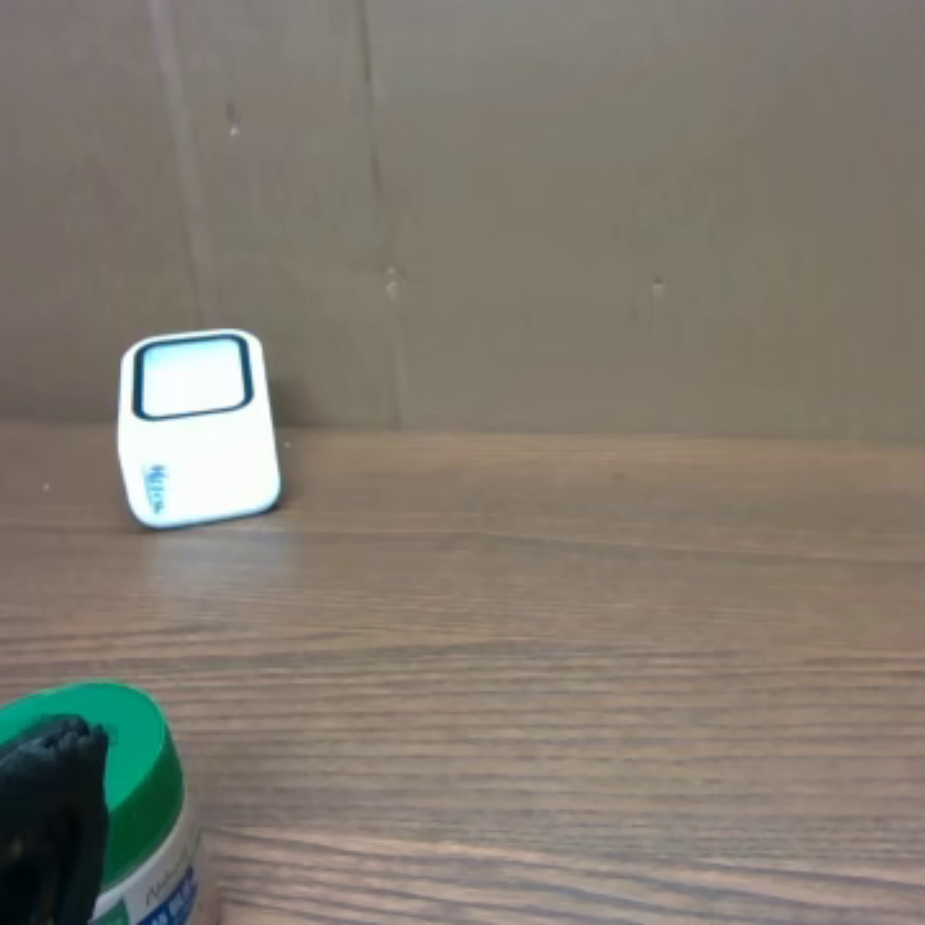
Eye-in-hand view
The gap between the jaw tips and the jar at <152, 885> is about 19.3 cm.
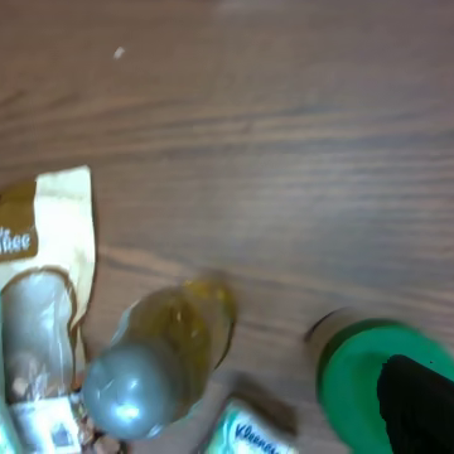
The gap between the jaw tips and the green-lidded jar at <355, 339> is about 12.8 cm.
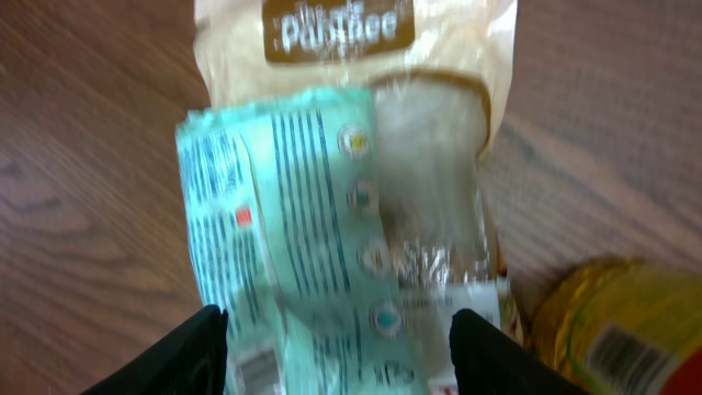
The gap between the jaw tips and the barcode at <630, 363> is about 7.6 cm.
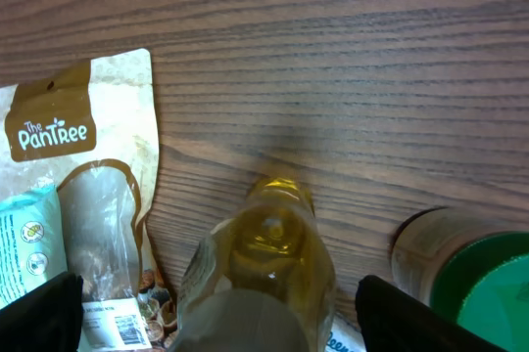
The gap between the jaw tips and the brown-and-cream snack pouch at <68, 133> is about 17.9 cm.
